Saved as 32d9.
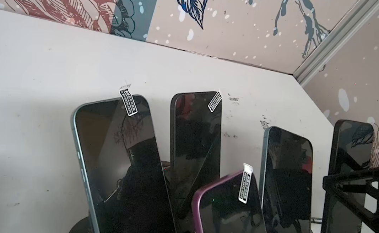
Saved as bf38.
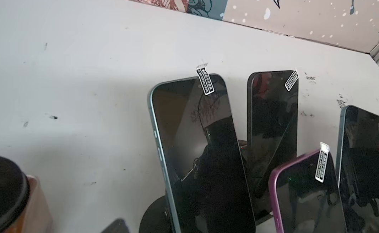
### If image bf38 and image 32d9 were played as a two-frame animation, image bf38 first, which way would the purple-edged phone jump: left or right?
left

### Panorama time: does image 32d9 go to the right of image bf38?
yes

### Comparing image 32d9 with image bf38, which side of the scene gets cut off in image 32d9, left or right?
left

